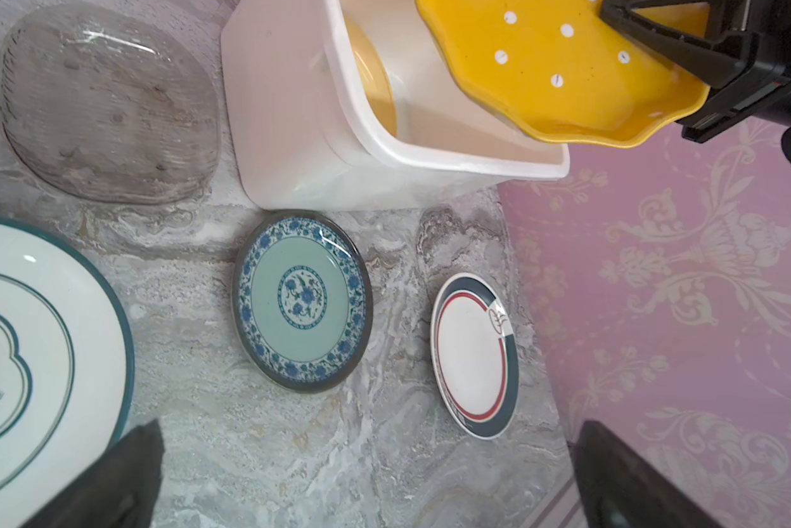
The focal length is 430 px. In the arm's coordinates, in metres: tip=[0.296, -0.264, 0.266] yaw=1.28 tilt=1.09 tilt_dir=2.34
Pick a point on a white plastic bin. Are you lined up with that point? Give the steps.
White plastic bin: pixel (319, 157)
Spot straight below the gripper: (81, 425)
Gap right in the picture ≈ 0.087 m
Gap up in the picture ≈ 0.160 m
Picture right, in the arm's axes = (cos(yaw), sin(yaw)) = (cos(1.28), sin(1.28)) = (0.287, 0.958)
Picture up, in the arm's axes = (-sin(yaw), cos(yaw)) = (-0.958, 0.287)
Move = gap right · picture right + gap up · picture up = 0.087 · (0.287, 0.958) + 0.160 · (-0.958, 0.287) = (-0.128, 0.129) m
Target = tip + move = (0.296, -0.264) + (-0.128, 0.129) = (0.168, -0.135) m
Distance to move = √((-0.128)² + 0.129²) = 0.182 m
Lined up (within 0.02 m)? 0.182 ≥ 0.02, so no
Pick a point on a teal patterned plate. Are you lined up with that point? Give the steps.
Teal patterned plate: pixel (303, 302)
Spot straight below the gripper: (81, 425)
Gap right in the picture ≈ 0.158 m
Gap up in the picture ≈ 0.091 m
Picture right, in the arm's axes = (cos(yaw), sin(yaw)) = (cos(1.28), sin(1.28)) = (0.287, 0.958)
Picture up, in the arm's axes = (-sin(yaw), cos(yaw)) = (-0.958, 0.287)
Move = gap right · picture right + gap up · picture up = 0.158 · (0.287, 0.958) + 0.091 · (-0.958, 0.287) = (-0.042, 0.177) m
Target = tip + move = (0.296, -0.264) + (-0.042, 0.177) = (0.254, -0.087) m
Distance to move = √((-0.042)² + 0.177²) = 0.182 m
Lined up (within 0.02 m)? 0.182 ≥ 0.02, so no
